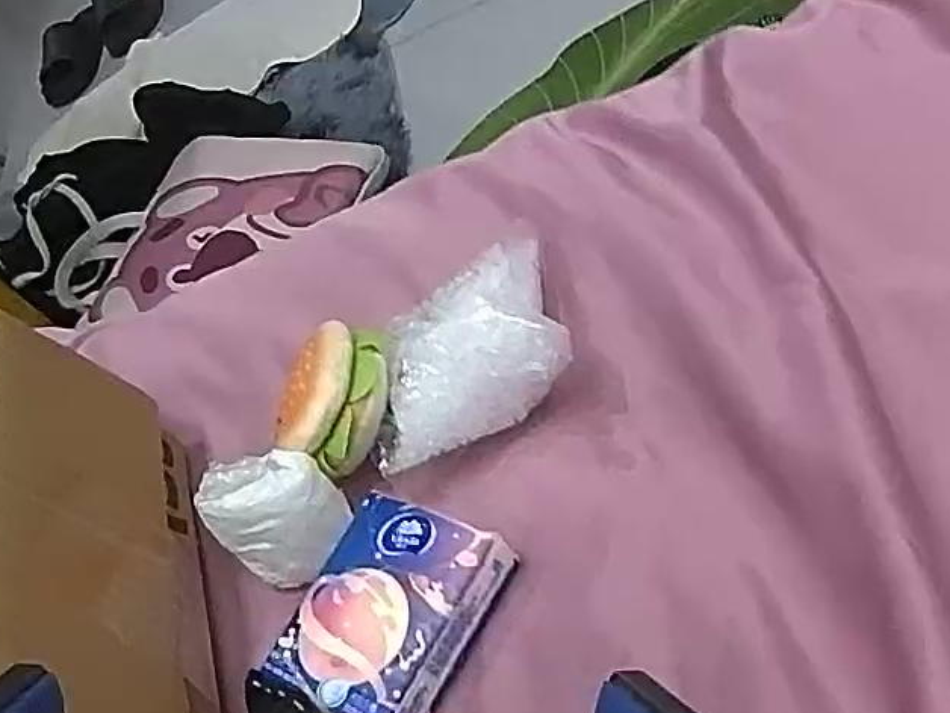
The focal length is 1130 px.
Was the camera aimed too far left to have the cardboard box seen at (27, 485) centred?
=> no
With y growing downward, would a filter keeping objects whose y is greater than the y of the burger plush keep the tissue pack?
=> yes
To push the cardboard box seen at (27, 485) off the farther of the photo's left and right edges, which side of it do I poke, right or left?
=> left
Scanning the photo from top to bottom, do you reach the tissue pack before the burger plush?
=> no
